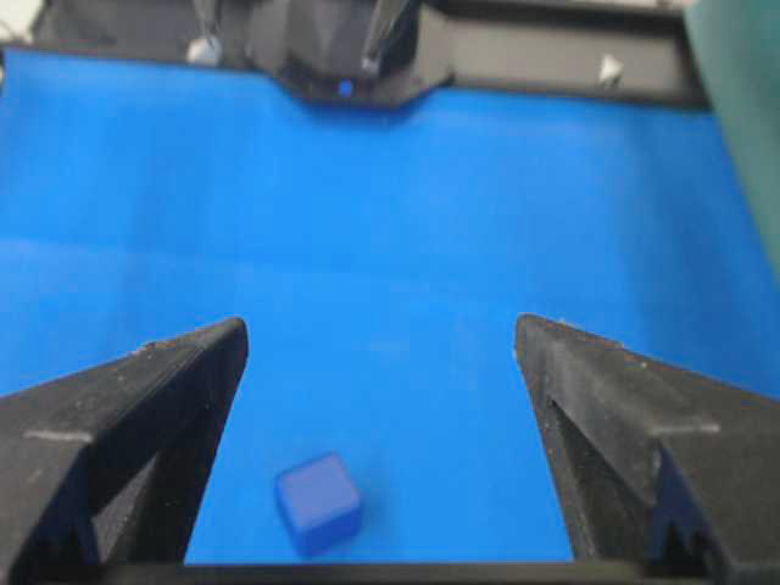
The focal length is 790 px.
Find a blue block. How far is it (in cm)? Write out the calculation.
Position in the image: (321, 506)
Edge pixels: (303, 464), (337, 543)
Apparent size = √((337 − 303)² + (543 − 464)²) = 86 px
Physical size ≈ 5.1 cm
Depth = focal length × physical size ÷ apparent size = 790 × 5.1 ÷ 86 = 46.8 cm
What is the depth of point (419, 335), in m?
0.572
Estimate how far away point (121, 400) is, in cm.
10.2
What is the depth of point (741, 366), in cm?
58.0
